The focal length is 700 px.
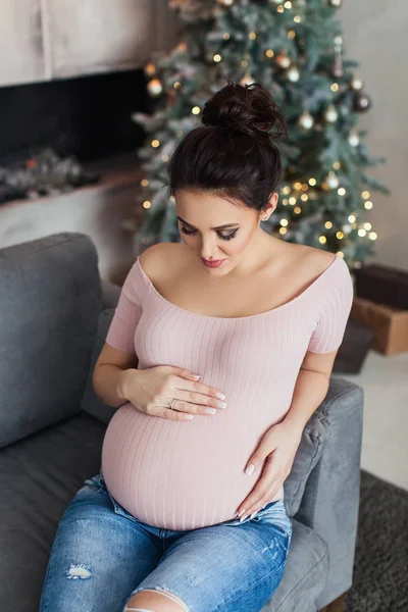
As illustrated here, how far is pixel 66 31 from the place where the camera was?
296cm

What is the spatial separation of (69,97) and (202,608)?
2.79 metres

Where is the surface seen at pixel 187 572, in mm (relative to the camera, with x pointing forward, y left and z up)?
(1116, 27, -426)

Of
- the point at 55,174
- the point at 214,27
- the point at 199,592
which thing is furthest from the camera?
the point at 55,174

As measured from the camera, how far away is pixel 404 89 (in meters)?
3.12

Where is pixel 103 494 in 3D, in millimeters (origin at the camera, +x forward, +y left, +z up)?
(1354, 194, -364)

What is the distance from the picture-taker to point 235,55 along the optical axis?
2.57m

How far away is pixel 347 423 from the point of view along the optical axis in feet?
4.66

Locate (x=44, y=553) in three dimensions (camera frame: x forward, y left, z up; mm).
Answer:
(1377, 314, -487)

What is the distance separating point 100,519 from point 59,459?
414 millimetres

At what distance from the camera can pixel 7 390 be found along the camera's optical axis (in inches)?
64.2

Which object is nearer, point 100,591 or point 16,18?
point 100,591

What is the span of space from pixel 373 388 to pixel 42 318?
1537 millimetres

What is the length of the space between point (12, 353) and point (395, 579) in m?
1.12

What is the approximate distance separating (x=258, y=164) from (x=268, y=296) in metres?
0.25

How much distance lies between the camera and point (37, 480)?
158 cm

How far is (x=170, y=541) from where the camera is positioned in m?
1.27

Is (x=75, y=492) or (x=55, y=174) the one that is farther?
(x=55, y=174)

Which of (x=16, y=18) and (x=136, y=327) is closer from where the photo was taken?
(x=136, y=327)

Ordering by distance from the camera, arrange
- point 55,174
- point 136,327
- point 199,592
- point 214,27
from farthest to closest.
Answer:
point 55,174 > point 214,27 > point 136,327 > point 199,592

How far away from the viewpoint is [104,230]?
134 inches

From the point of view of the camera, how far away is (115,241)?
3469 mm

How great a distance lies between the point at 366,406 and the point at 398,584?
2.99ft
